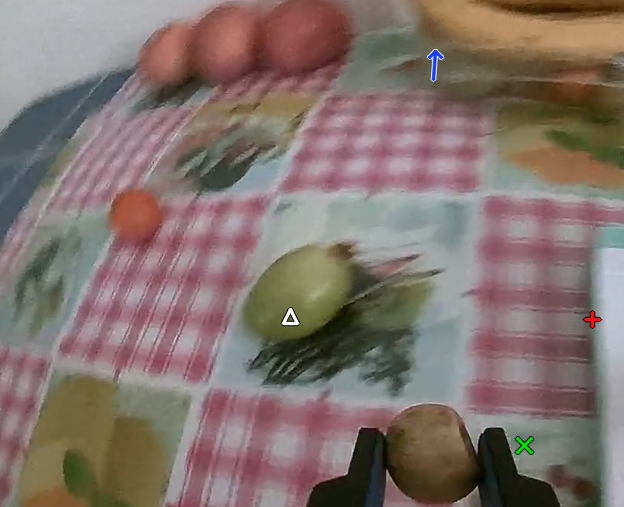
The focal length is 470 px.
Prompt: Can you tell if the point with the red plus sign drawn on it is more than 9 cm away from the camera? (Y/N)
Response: Y

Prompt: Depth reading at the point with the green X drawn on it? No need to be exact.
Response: 16 cm

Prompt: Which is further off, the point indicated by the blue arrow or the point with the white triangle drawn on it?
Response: The point indicated by the blue arrow

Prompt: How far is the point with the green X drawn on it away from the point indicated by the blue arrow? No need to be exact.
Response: 25 cm

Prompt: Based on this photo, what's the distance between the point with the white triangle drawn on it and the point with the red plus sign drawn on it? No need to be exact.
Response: 14 cm

